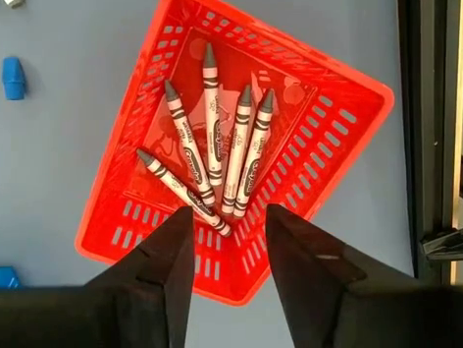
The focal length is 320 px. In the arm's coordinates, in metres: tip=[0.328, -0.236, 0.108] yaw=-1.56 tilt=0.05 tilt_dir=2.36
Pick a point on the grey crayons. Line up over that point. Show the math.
Grey crayons: at (214, 142)
Spot straight below the gripper: (222, 137)
Offset right in the image: about -0.005 m
Offset up in the image: about -0.003 m
Image right, in the arm's axes = (cos(yaw), sin(yaw)) = (cos(-1.56), sin(-1.56)) = (0.011, -1.000)
Image up, in the arm's axes = (-sin(yaw), cos(yaw)) = (1.000, 0.011)
Move = offset right * image right + offset up * image up = -0.005 * (0.011, -1.000) + (-0.003) * (1.000, 0.011) = (-0.003, 0.005) m
Goal = tip + move = (0.328, -0.236) + (-0.003, 0.005) = (0.325, -0.231) m
Length of the move = sqrt((-0.003)^2 + 0.005^2) = 0.006 m
Lined up before the move (within 0.02 m)? 0.006 < 0.02, so yes
